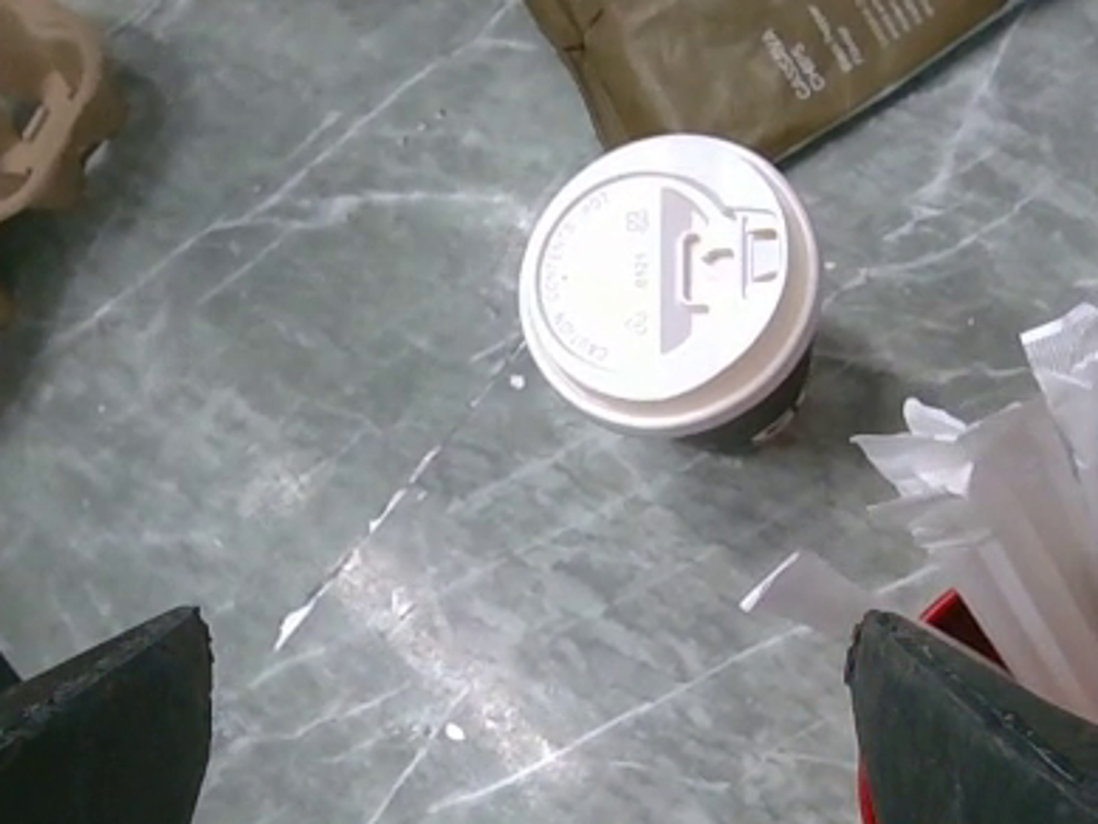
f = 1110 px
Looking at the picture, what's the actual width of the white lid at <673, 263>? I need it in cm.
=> 8.5 centimeters.
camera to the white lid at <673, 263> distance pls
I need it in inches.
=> 12.5 inches.
